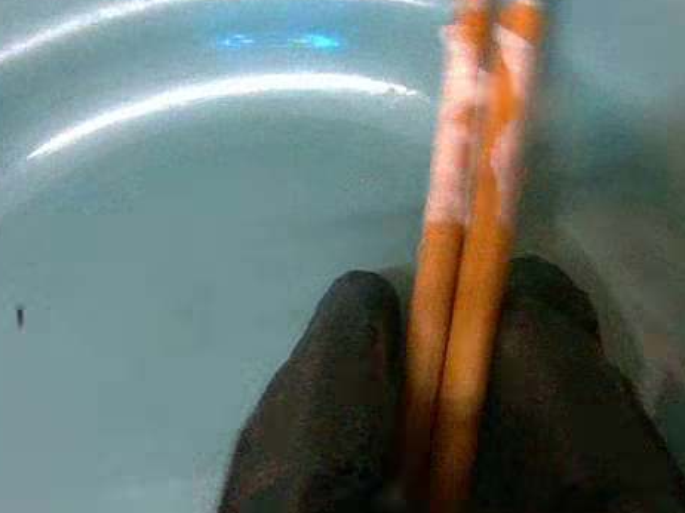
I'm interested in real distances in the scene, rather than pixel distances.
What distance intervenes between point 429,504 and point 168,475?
0.149ft

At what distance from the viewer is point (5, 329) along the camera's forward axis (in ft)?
0.362

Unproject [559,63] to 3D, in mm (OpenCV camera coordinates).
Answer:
(35, -31, 91)

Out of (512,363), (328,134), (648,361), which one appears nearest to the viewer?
(512,363)

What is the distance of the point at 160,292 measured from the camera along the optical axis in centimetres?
10.9

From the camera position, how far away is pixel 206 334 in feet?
0.343

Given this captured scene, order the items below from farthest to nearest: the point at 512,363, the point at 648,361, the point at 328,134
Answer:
1. the point at 328,134
2. the point at 648,361
3. the point at 512,363

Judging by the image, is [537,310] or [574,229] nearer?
[537,310]

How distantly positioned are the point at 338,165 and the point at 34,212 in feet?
0.194

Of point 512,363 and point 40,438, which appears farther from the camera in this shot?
point 40,438

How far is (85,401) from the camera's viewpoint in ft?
0.341

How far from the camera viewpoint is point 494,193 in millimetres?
82

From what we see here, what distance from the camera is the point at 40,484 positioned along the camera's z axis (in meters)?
0.100

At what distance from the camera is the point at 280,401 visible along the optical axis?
68 mm

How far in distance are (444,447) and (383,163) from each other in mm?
52

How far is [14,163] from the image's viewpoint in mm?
118

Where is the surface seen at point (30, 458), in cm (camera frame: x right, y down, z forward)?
(-5.1, 3.3, 10.2)

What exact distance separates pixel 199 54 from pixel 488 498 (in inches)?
3.64

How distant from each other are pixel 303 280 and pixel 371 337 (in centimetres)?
3.2

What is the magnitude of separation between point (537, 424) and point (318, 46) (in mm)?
79

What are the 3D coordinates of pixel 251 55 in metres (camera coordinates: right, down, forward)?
(-0.018, -0.039, 0.114)

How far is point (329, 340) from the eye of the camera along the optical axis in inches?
2.88

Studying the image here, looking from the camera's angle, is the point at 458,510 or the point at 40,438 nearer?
the point at 458,510
